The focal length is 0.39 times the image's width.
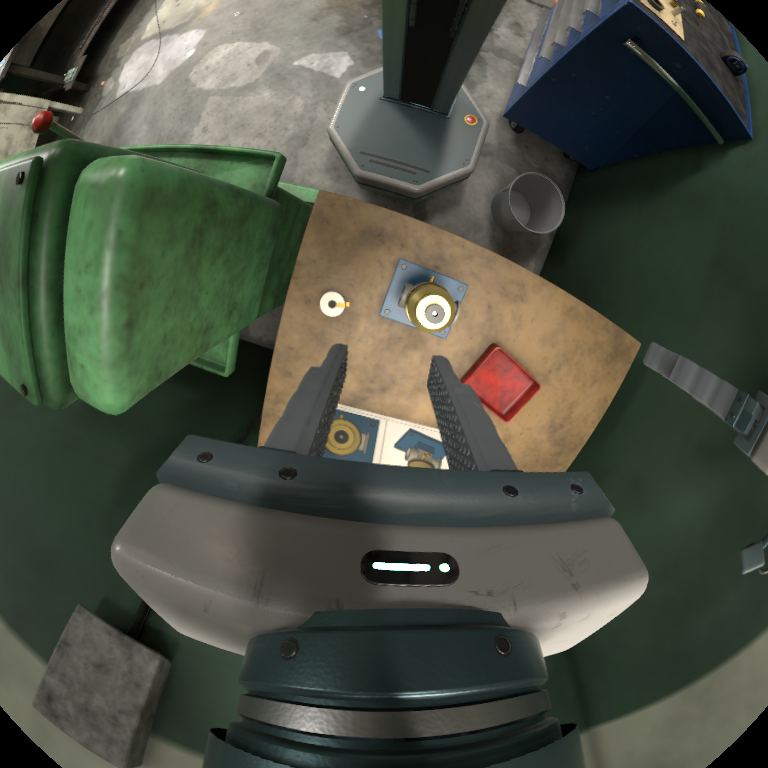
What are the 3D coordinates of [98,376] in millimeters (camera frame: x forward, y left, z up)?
(194, 269, 7)

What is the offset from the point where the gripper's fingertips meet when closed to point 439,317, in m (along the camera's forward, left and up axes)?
(0.156, -0.066, 0.070)

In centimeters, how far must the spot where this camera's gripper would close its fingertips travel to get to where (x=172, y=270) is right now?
24.6

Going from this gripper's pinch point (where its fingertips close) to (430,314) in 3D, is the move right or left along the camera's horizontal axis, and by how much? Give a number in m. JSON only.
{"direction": "right", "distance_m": 0.054}

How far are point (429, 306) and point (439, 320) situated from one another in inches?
0.86

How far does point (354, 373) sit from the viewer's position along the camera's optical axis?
1.758ft

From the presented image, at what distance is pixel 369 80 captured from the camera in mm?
685

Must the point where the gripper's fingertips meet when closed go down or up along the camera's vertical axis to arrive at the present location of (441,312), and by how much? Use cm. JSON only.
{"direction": "up", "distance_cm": 7.6}

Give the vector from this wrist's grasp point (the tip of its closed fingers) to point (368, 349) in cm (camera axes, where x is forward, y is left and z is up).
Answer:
(30.9, 3.0, 4.7)

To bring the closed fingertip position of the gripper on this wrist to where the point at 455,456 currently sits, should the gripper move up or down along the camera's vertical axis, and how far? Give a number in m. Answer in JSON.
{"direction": "down", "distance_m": 0.044}

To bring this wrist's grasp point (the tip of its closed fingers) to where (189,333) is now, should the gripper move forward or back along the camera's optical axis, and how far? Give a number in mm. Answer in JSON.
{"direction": "forward", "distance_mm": 116}

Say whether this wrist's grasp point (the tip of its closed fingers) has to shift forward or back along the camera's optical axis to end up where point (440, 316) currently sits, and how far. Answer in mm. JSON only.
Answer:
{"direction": "forward", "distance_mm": 155}

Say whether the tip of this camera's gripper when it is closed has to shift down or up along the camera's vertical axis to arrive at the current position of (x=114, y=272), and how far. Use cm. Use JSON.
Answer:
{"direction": "up", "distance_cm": 7.9}

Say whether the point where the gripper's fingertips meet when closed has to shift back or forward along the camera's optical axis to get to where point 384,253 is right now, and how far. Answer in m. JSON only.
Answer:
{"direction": "forward", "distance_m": 0.241}

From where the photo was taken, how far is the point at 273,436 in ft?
0.327

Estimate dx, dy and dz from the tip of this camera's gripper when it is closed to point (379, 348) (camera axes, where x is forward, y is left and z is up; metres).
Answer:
(0.308, 0.011, 0.048)

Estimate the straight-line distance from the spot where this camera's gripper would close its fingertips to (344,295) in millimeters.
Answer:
308

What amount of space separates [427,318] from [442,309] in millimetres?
22

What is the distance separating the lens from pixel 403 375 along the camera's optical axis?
1.761 ft

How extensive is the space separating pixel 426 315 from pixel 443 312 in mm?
22
